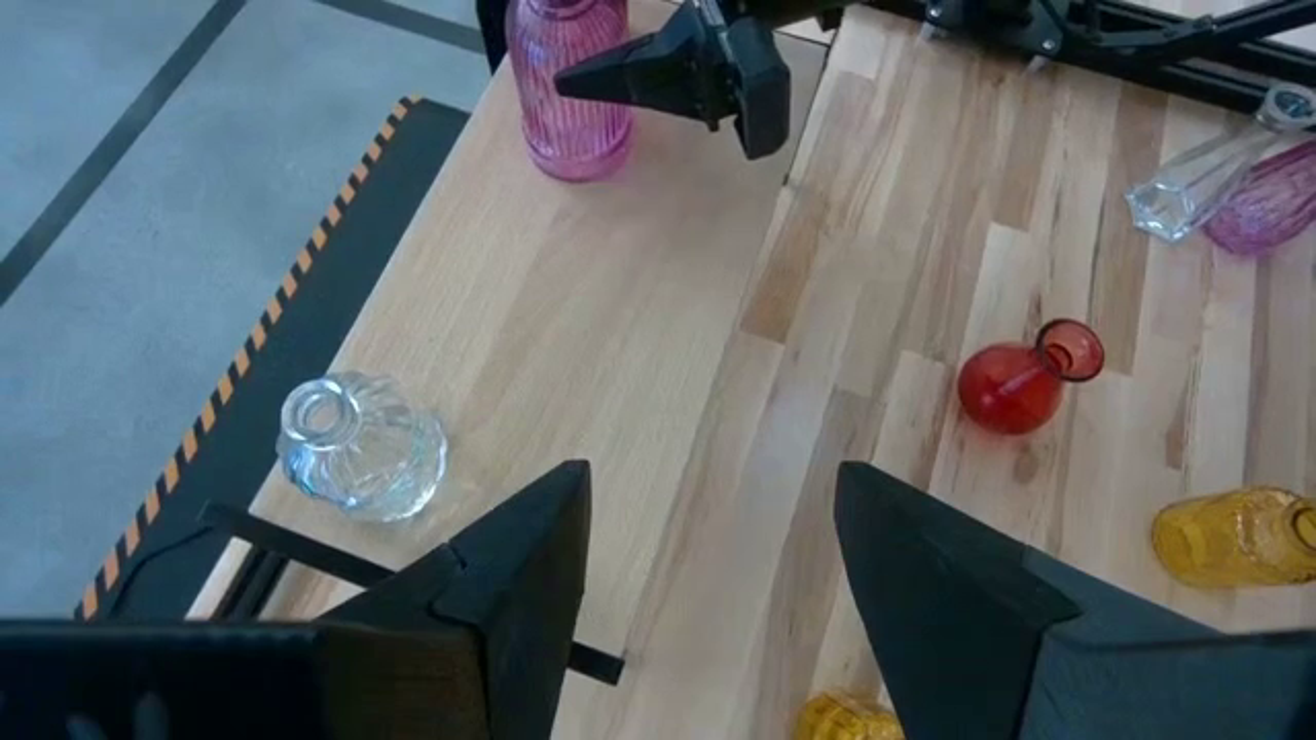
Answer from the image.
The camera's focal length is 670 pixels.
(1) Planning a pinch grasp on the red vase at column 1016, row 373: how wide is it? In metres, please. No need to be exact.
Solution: 0.06m
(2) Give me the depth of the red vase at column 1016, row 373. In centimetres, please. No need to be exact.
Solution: 45cm
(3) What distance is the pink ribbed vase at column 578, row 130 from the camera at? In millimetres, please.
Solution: 366mm
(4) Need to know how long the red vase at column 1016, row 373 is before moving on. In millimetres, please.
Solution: 101mm
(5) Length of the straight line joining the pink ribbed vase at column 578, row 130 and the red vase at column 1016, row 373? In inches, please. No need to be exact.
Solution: 13in
